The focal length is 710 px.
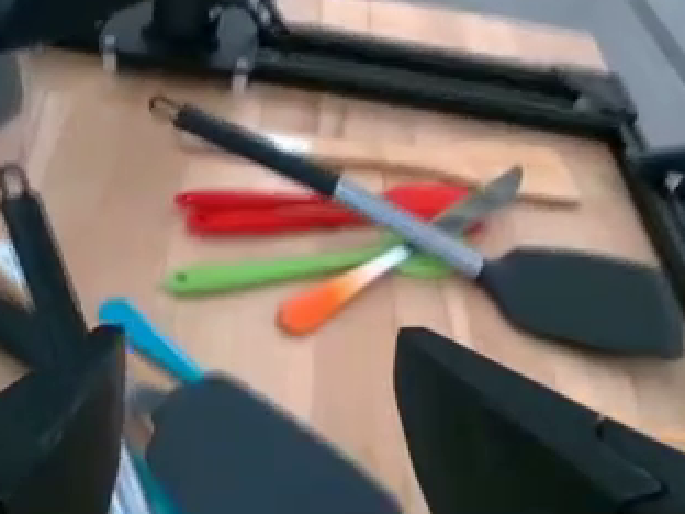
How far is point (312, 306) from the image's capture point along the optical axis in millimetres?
431

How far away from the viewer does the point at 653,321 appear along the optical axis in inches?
18.94

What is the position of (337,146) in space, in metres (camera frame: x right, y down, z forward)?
(-0.006, -0.084, 0.549)

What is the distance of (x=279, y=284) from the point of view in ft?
1.455

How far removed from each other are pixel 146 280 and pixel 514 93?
378mm

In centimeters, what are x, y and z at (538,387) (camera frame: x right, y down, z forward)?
(2.2, 1.5, 8.9)

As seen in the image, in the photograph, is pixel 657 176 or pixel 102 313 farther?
pixel 657 176

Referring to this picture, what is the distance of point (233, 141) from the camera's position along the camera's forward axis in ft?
1.452

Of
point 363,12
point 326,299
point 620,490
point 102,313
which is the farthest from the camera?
point 363,12

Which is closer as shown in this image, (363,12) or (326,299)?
(326,299)

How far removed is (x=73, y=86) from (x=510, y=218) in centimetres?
34.4

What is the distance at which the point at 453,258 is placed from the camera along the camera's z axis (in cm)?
47.5

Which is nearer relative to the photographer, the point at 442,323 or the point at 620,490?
the point at 620,490

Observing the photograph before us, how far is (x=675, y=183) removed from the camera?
598 mm

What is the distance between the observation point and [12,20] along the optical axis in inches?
5.40

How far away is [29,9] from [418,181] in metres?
0.425

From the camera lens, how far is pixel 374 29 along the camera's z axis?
69.3cm

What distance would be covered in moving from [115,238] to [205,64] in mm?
192

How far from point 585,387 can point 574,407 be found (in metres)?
0.386

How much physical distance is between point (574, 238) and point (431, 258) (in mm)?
118

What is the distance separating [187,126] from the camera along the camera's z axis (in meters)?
0.443

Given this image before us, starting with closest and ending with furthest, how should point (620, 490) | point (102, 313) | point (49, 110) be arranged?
point (620, 490) < point (102, 313) < point (49, 110)

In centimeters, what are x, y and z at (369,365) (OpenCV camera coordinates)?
(1.4, 6.2, 41.8)
